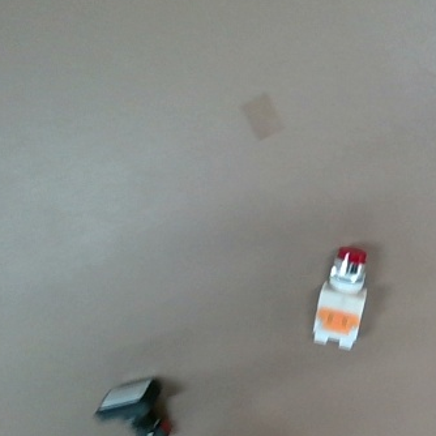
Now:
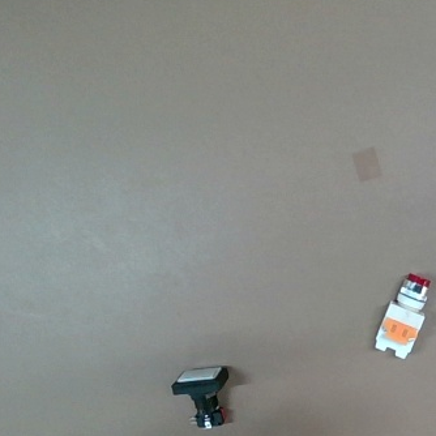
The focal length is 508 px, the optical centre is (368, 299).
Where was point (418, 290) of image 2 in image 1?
[352, 270]
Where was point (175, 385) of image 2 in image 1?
[100, 412]
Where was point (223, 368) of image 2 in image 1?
[152, 381]
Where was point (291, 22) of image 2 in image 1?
out of view
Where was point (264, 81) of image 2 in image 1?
[105, 22]
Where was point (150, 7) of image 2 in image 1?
out of view
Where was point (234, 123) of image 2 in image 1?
[83, 87]
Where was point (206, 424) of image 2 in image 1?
out of view
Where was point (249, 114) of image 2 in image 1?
[99, 71]
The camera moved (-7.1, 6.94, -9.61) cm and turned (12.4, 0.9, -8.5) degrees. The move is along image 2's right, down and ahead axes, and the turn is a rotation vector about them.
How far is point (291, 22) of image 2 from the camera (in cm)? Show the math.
In image 1: out of view, so can't triangulate
Depth by eye: about 49.4 cm
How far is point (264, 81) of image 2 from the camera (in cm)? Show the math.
In image 1: (105, 22)
Lens distortion: small
With the camera's turn undone = (105, 22) rotated by (-12.4, -0.9, 8.5) degrees = (152, 118)
Parallax in x = 152 - 264 = -112 px
Pixels from centre = 152 - 368 = -216 px
Depth = (focal length * move right - pixels from centre * move ahead) / parallax = (508 * (-7.1) - (-216) * (-9.61)) / (-112) = (-3606.8 - 2075.76) / (-112) = -5682.56 / (-112) = 50.7 cm
